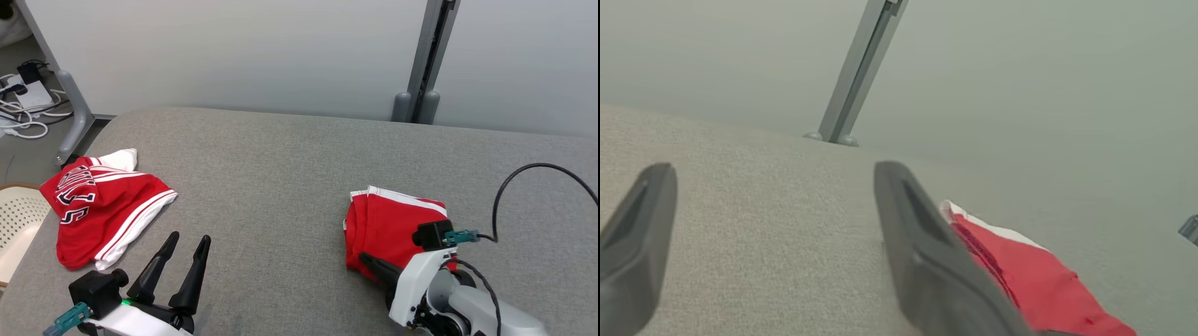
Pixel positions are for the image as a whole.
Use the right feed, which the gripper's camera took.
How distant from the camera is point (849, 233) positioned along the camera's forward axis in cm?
40.4

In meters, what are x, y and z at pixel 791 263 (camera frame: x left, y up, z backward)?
(0.072, -0.065, -0.342)

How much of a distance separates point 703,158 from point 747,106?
39.1 centimetres

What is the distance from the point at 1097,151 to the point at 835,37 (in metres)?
0.630

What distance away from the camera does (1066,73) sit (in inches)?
39.42

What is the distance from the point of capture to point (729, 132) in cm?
48.5

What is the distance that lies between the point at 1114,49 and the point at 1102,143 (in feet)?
0.685

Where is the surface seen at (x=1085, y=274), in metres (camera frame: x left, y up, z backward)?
(-0.164, -0.094, -0.516)

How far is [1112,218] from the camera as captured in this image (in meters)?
0.705

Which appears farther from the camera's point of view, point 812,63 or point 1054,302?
point 812,63

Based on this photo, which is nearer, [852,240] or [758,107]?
[852,240]

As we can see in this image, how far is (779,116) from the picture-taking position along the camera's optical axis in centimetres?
82.7

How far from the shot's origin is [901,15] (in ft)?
2.689

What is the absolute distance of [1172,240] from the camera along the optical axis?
0.735 meters

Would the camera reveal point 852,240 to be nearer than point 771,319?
No

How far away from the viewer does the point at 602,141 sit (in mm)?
374

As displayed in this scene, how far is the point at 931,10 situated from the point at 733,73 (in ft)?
1.107
